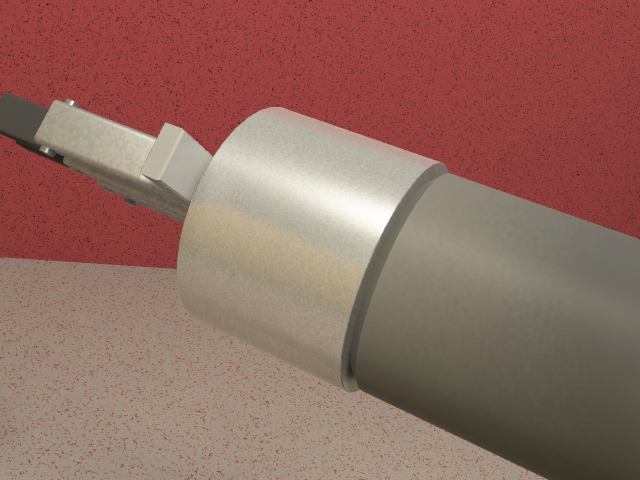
<question>Say the depth of the surface at (x=431, y=474). Use cm. Say it as you would aloud.</question>
<answer>two hundred ten centimetres</answer>
<question>Based on this photo, what's the distance between the surface at (x=191, y=353) and the surface at (x=248, y=362), in cm? Say it as you would aloud.</question>
<answer>eighteen centimetres</answer>
<question>Estimate the true distance between the surface at (x=384, y=26) and the surface at (x=431, y=474). Use cm. Say it as you would aloud.</question>
<answer>one hundred forty-six centimetres</answer>
